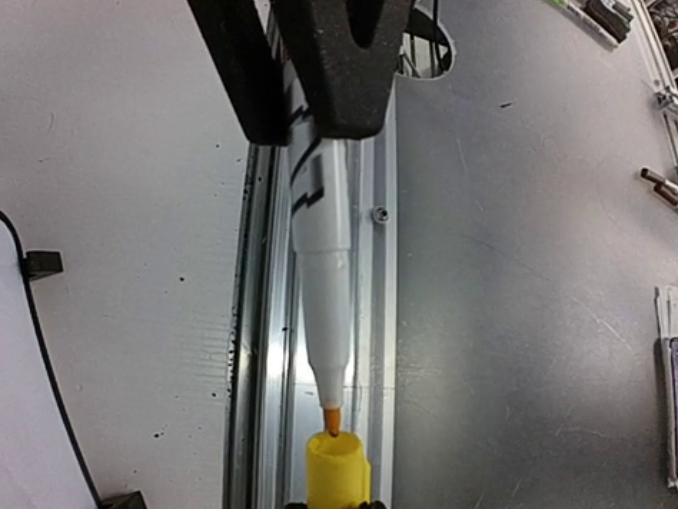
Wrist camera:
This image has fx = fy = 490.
What is the distance between the camera and pixel (195, 69)? No need to be exact.
Answer: roughly 35 centimeters
Of the two, pixel (454, 475) and pixel (369, 97), which is closest to the camera?
Answer: pixel (369, 97)
distance from camera to pixel (29, 428)? No need to be exact.
Answer: roughly 20 centimeters
Please report the distance between the lens and pixel (195, 335). No need to be exact.
Answer: roughly 30 centimeters
Is pixel (598, 203) or is pixel (213, 269) the farther one from the camera?
Answer: pixel (598, 203)
Pixel (29, 428) and pixel (213, 269): distance? No need to be exact.
Answer: roughly 16 centimeters
How far is pixel (195, 335) to pixel (195, 69)? No need to be exact.
Answer: roughly 20 centimeters
How far off is pixel (598, 203) from pixel (369, 97)? No need to be exact.
Answer: roughly 45 centimeters
